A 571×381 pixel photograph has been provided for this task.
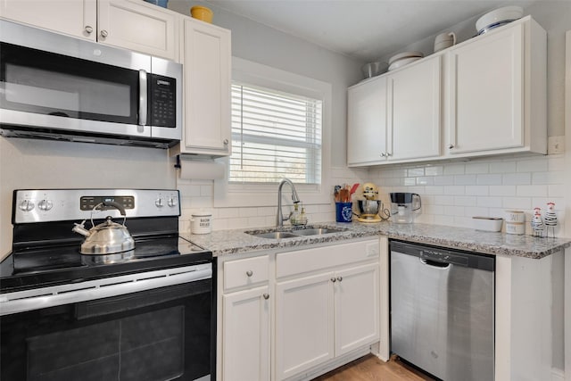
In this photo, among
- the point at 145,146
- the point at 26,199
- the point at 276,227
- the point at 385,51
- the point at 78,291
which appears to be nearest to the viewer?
the point at 78,291

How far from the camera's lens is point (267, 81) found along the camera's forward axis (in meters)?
2.34

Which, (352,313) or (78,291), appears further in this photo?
(352,313)

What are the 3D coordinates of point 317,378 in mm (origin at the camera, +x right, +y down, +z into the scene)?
(200, 1191, 1887)

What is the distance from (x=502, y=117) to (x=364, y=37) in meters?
1.29

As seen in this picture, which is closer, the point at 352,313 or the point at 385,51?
the point at 352,313

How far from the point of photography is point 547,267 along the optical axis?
1738 millimetres

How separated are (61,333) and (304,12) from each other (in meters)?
2.31

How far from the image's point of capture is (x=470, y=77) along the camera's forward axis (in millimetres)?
1934

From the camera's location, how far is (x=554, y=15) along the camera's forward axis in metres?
1.86

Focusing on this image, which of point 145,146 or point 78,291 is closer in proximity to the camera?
point 78,291

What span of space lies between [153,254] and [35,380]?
54cm

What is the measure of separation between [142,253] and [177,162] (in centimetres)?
73

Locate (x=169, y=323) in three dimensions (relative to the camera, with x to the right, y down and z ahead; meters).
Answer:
(-0.49, 0.57, 1.27)

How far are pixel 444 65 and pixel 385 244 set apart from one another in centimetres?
131

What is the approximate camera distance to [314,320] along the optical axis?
1.78 metres

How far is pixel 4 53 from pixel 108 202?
2.38 feet

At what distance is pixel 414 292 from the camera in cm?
189

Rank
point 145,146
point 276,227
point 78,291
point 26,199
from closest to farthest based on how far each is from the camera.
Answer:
point 78,291 → point 26,199 → point 145,146 → point 276,227

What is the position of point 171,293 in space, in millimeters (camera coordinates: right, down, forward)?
(-484, 436, 1269)

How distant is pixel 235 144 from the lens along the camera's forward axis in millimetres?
2244

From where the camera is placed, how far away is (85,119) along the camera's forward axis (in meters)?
1.36

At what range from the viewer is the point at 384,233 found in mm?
2053
